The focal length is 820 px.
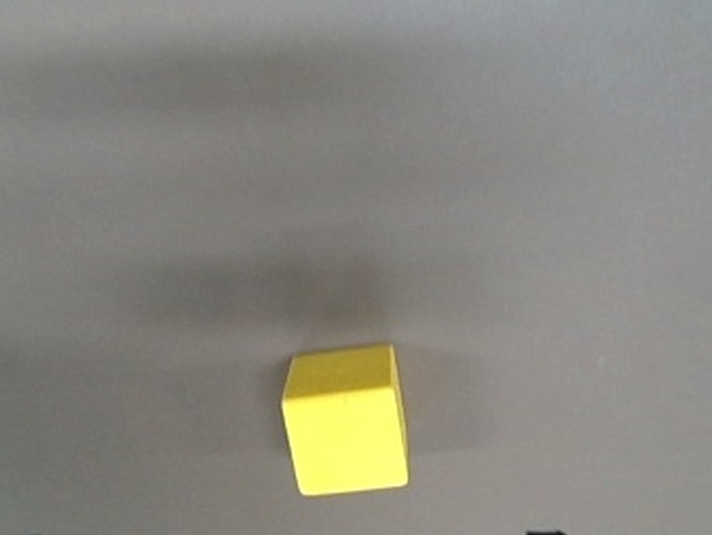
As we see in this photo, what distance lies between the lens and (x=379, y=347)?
0.397 metres

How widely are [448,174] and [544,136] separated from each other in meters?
0.045

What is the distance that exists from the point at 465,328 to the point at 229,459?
0.140 meters

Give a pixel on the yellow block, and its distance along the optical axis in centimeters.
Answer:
[345,423], 36.6 centimeters

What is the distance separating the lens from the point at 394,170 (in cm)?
37.3

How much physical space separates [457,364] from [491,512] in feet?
0.281

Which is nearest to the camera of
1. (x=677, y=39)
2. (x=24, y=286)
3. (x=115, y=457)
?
(x=677, y=39)

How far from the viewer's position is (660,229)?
37.6 centimetres

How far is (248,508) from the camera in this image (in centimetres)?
43.2

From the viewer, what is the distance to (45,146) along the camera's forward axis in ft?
1.231

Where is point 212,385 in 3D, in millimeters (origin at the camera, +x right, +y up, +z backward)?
(-72, -59, -411)

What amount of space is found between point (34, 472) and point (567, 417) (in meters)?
0.278

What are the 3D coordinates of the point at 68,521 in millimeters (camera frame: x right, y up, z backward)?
(-155, -137, -439)

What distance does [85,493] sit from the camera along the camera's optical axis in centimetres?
43.3

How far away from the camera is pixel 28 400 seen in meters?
0.417

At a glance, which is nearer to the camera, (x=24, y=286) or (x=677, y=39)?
(x=677, y=39)

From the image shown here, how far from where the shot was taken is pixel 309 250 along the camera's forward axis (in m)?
0.386

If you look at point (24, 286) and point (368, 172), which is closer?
point (368, 172)
